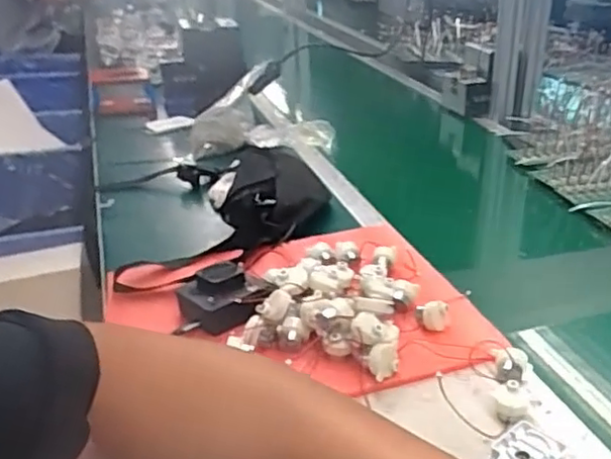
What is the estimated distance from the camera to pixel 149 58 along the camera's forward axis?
1725 millimetres

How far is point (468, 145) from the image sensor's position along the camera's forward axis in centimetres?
150.3

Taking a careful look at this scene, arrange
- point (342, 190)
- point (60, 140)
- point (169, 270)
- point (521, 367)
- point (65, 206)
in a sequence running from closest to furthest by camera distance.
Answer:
point (521, 367), point (169, 270), point (342, 190), point (65, 206), point (60, 140)

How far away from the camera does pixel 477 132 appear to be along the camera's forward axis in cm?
145.5

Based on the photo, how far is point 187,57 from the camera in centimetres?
152.6

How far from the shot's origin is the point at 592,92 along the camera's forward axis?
46.31 inches

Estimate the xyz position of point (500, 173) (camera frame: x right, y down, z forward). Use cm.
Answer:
(43.0, -12.7, 137.2)

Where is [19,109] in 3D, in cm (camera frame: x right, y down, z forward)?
(-79.2, -32.7, 208.1)

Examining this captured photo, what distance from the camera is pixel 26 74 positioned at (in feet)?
9.004

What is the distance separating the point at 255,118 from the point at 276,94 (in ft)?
4.528

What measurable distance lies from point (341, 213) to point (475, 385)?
450 mm

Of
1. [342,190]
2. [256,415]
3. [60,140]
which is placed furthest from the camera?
[60,140]

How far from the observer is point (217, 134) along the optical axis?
4.039 ft

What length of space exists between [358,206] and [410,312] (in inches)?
15.32

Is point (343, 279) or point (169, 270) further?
point (169, 270)

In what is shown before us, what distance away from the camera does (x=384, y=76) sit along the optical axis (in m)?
2.104

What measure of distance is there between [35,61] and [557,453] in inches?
107.31

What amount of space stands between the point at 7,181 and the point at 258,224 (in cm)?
116.0

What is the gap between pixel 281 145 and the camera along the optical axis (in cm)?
124.1

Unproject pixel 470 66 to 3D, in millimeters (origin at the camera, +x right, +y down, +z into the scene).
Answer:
(382, -375, 1472)

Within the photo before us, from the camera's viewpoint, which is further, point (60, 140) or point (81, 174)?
point (60, 140)

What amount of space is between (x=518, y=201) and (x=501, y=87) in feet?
1.103

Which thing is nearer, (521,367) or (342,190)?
(521,367)
